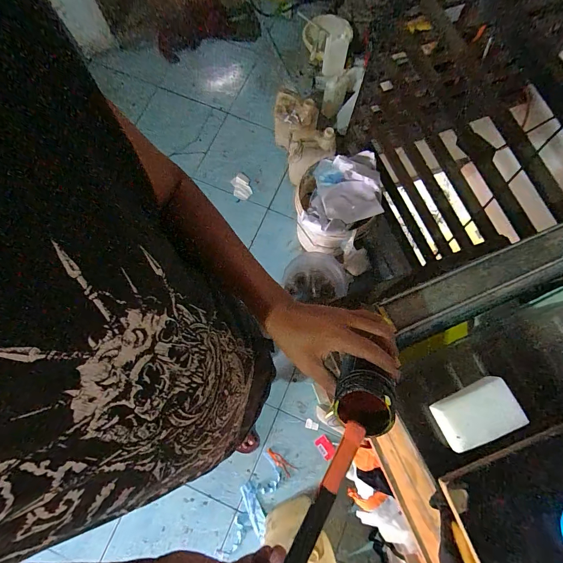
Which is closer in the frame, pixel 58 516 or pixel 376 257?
pixel 58 516

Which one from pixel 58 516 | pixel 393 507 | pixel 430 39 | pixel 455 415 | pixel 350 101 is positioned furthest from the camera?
pixel 350 101

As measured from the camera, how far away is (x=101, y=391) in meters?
0.232

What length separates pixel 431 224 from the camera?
116.7 cm

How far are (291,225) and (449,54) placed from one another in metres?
0.822

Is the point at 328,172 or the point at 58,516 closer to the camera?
the point at 58,516

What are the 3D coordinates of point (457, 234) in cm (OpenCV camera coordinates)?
(59.2, -15.7, 109.5)

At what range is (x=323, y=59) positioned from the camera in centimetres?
155.2

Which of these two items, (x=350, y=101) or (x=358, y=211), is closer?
(x=358, y=211)

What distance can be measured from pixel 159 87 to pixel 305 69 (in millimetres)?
728

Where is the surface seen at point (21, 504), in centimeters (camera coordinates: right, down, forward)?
(-16.2, 13.9, 20.3)

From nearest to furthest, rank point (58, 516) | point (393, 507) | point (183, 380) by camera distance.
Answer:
point (58, 516), point (183, 380), point (393, 507)

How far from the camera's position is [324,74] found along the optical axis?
1.591 meters

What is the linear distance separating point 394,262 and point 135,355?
121.6 centimetres

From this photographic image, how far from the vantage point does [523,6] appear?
111.3 cm

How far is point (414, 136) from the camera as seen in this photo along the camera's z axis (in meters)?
1.200

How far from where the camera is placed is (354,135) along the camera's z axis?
1292 millimetres

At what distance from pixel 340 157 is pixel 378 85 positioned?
10.16 inches

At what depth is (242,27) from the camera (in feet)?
5.544

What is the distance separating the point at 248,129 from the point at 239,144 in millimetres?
88

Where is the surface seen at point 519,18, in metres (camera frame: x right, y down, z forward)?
(0.850, -0.938, 1.161)

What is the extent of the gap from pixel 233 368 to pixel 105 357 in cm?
17.2

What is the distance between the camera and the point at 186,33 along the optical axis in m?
1.702
